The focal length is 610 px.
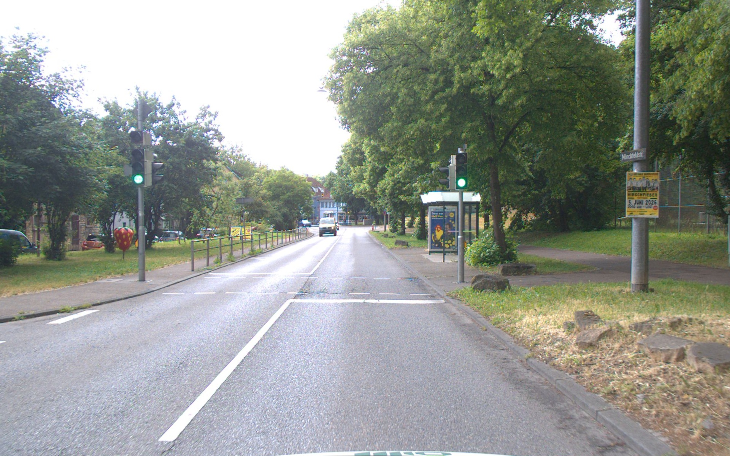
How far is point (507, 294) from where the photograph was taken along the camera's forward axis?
12.4 metres

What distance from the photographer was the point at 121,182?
25541mm

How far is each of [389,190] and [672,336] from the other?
36021 millimetres

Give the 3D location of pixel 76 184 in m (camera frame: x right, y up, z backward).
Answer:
(-9.28, 1.21, -19.35)

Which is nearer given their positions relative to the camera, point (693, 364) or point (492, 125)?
point (693, 364)

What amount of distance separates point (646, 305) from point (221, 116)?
86.5 ft

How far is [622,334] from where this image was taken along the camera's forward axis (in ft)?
21.1

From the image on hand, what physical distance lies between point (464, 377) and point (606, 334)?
1.61m

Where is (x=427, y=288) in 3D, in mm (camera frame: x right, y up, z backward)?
(1414, -1537, -15290)

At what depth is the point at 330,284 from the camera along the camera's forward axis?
16.1 m

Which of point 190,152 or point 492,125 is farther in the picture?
point 190,152

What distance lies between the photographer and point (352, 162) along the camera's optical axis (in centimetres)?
5812

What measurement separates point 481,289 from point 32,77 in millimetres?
15186

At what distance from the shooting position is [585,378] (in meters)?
5.83

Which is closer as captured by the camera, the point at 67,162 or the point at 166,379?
the point at 166,379

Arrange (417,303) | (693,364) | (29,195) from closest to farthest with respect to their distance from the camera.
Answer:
(693,364)
(417,303)
(29,195)

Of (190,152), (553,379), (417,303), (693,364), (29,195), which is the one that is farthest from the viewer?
(190,152)

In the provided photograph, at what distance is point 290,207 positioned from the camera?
244 ft

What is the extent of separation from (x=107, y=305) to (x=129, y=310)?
0.95 meters

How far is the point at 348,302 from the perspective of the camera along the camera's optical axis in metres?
12.6

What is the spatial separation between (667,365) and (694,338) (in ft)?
1.44

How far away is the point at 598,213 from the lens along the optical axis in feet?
122

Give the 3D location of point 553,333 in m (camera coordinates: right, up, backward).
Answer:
(2.30, -1.30, -7.71)
